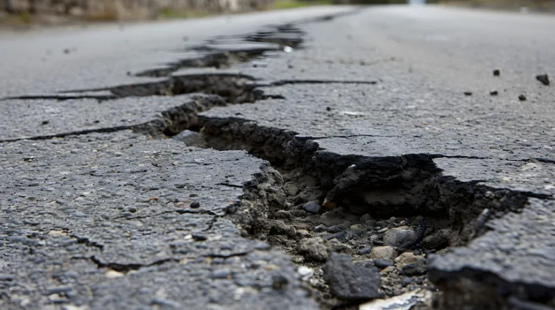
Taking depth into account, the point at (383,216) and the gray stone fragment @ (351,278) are 16.9 centimetres apart.
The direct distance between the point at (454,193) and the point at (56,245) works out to 51.5 centimetres.
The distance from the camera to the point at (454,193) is 109.3 centimetres.
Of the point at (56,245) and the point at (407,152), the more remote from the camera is the point at (407,152).
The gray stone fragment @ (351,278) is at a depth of 99.9 centimetres.
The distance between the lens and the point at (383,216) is 114.5 centimetres.
